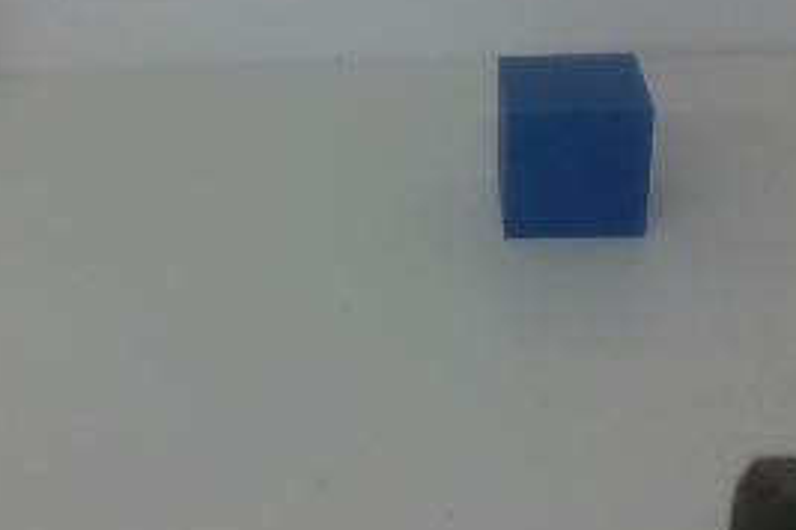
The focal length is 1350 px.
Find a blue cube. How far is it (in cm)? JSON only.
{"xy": [570, 96], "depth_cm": 45.9}
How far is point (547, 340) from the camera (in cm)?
42.9
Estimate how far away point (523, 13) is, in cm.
61.1
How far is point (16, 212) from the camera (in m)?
0.53
